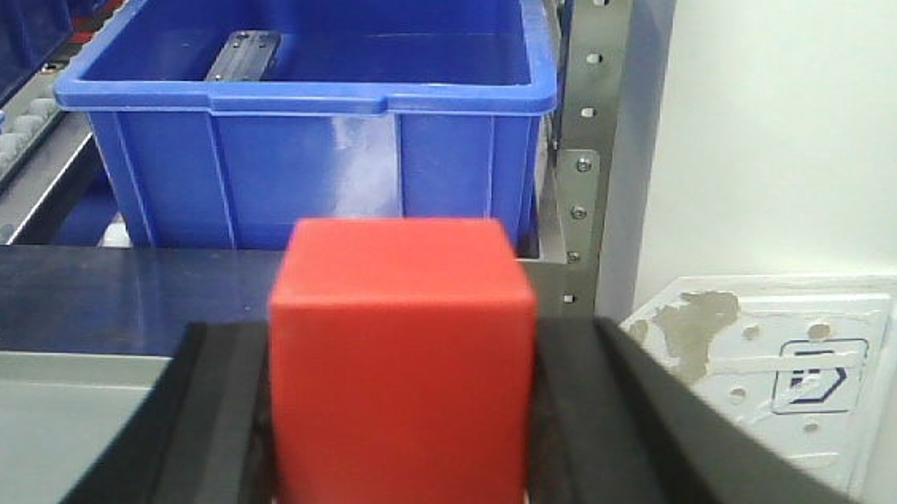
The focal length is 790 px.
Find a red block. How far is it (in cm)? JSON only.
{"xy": [403, 318], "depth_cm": 9.3}
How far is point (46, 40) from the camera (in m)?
0.93
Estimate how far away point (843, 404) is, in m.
0.86
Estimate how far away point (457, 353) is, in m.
0.10
